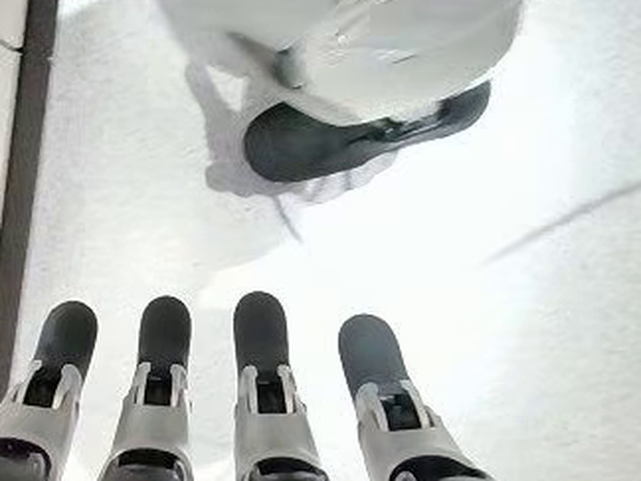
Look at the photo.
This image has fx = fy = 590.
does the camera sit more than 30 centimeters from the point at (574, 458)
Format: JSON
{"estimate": true}
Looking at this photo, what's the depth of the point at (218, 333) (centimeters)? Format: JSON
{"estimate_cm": 47.6}
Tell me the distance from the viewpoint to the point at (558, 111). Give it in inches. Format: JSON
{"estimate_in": 19.4}
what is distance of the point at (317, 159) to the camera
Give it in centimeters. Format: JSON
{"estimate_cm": 46.6}
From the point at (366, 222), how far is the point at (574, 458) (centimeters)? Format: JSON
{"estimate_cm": 23.6}
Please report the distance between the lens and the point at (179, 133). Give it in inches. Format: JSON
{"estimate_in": 18.7}
